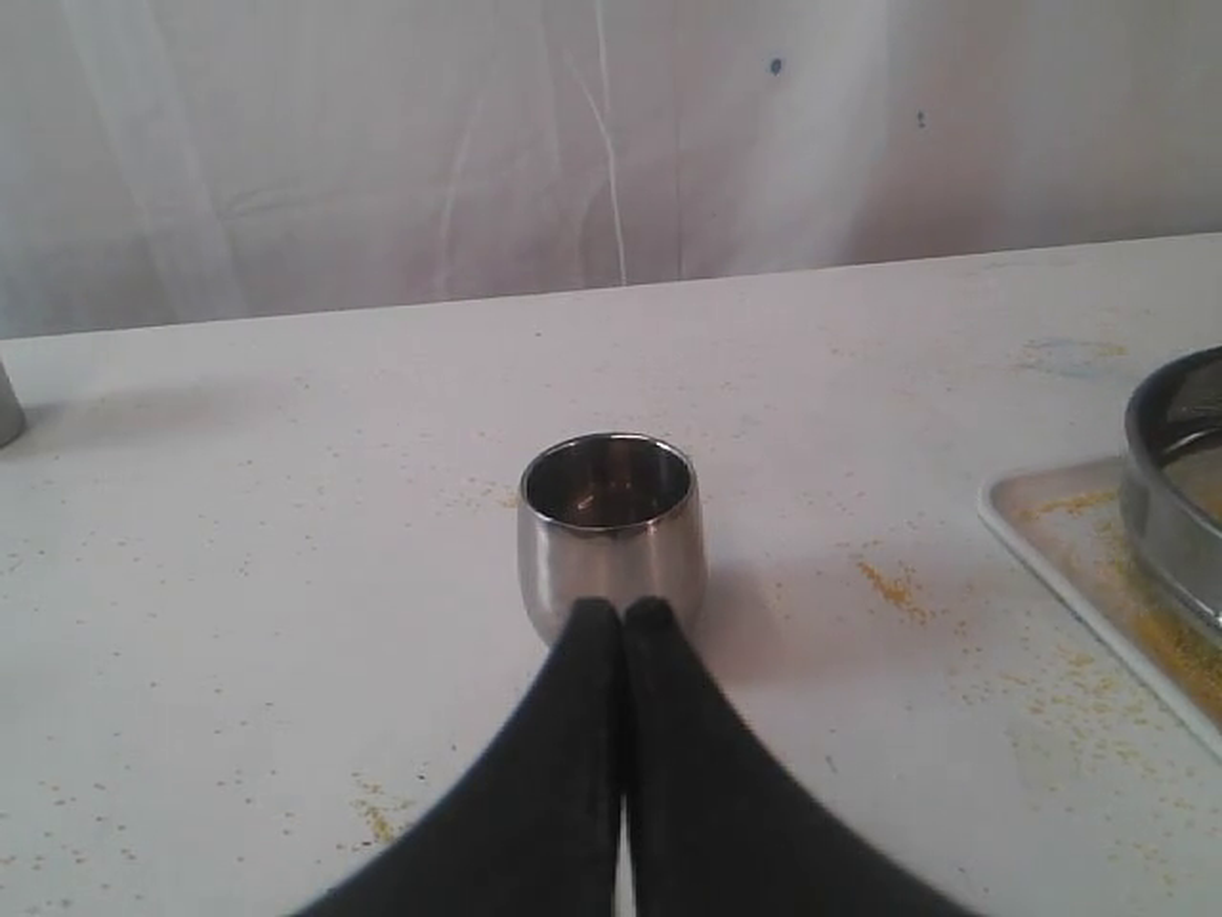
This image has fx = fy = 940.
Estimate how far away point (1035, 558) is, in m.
0.410
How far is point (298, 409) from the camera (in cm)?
59.0
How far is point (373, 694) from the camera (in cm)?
36.4
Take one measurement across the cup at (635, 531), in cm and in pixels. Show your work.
Actual size ≈ 6.8 cm
Edges: (517, 544), (701, 524)
Size in pixels = √((701 - 517)² + (544 - 524)²) = 185 px
